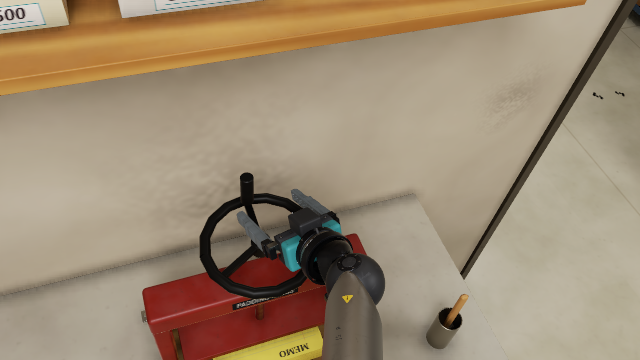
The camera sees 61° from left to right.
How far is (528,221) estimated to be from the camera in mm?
2519

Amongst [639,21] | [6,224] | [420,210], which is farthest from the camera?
[639,21]

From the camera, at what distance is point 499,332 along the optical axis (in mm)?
2164

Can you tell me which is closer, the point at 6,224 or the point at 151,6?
the point at 151,6

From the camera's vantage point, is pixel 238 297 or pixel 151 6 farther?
pixel 238 297

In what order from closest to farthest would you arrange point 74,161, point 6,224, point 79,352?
point 74,161 → point 6,224 → point 79,352

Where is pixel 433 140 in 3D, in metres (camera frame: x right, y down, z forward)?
(0.268, -0.093, 1.298)

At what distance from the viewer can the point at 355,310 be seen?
56.2cm

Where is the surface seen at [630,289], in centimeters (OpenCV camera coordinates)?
(132.5, 46.7, 234.2)

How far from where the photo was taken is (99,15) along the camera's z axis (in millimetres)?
595

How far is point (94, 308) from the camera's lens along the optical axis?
118.0 cm

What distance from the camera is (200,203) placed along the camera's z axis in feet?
3.85

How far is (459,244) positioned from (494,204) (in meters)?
0.21

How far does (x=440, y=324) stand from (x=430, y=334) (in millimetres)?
68

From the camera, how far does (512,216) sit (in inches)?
99.55

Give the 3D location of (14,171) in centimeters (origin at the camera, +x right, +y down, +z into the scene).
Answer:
(-51.7, -1.4, 92.9)

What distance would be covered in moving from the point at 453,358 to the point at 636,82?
9.044ft

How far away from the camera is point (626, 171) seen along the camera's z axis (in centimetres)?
277.4

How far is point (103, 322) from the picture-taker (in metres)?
1.16

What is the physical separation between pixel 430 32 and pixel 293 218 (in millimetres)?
507

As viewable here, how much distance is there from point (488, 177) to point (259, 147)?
2.429ft

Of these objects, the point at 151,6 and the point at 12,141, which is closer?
the point at 151,6

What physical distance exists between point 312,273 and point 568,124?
267.6cm
